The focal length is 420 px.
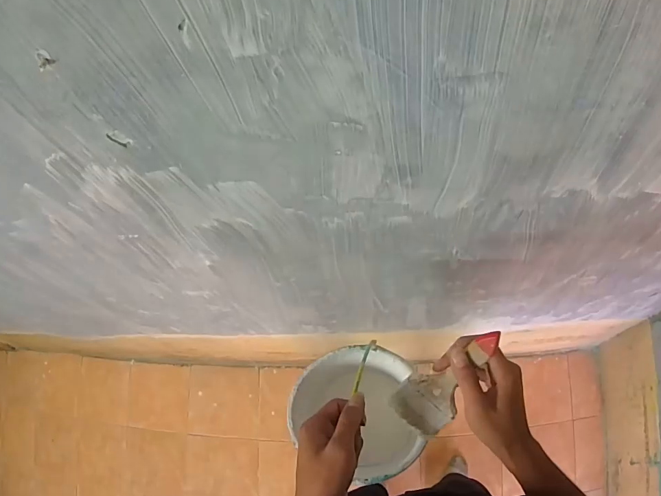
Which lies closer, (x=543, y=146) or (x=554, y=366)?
(x=543, y=146)

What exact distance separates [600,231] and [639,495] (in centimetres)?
116.2

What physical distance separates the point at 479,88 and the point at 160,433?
1.618 m

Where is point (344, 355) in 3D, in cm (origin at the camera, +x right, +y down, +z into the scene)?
(1.8, 14.2, 54.8)

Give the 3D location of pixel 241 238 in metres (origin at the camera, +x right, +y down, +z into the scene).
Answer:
(-0.131, -0.014, 0.616)

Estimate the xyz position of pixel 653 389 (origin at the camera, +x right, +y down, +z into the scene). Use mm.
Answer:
(1035, 447, 1007)

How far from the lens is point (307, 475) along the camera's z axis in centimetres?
36.2

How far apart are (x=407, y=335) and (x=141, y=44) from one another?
96.1cm

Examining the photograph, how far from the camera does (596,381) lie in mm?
1350

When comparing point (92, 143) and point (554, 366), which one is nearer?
point (92, 143)

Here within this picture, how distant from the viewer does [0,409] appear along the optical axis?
153.7 centimetres

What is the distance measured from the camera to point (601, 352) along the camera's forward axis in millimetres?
1358

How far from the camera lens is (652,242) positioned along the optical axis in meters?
0.601

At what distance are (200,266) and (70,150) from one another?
0.340 meters

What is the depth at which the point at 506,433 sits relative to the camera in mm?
353

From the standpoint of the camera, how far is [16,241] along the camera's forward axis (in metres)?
0.626

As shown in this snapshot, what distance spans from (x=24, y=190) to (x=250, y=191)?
332 mm

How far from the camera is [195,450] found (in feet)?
4.626

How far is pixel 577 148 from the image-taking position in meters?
0.396

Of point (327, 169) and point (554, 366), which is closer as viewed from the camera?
point (327, 169)

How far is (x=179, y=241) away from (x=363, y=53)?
429mm
